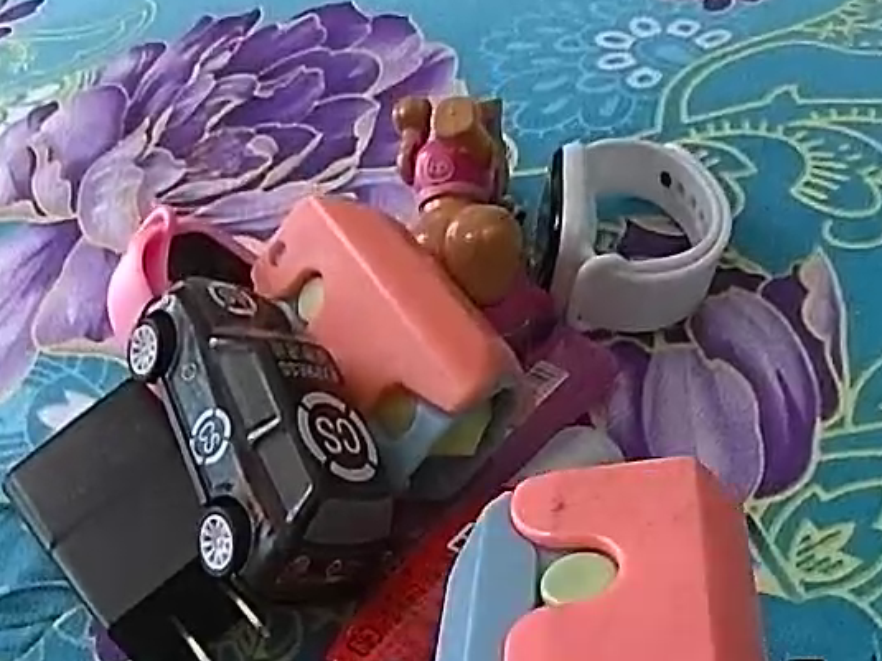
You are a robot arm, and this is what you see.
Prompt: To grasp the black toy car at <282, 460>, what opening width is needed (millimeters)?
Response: I'd say 32 mm.

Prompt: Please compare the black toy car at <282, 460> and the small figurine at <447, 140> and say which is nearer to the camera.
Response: Should be the black toy car.

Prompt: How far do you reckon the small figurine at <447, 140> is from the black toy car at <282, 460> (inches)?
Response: I'd say 3.8 in.

